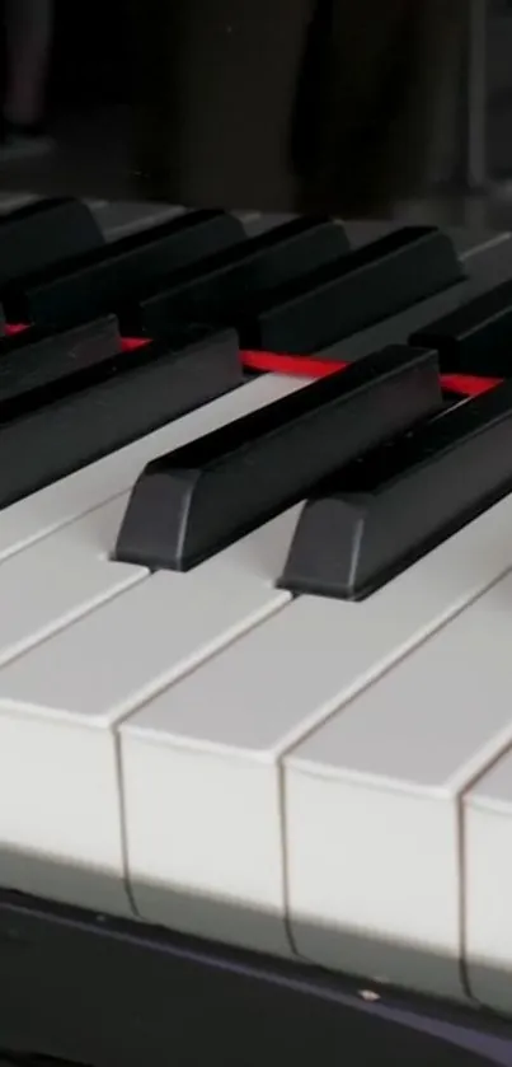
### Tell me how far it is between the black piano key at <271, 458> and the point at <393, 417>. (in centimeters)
3.2 centimeters

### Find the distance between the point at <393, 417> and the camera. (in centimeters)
46.8 centimeters

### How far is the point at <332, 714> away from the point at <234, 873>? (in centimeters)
2.4 centimeters

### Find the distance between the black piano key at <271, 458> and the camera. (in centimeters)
44.4 centimeters

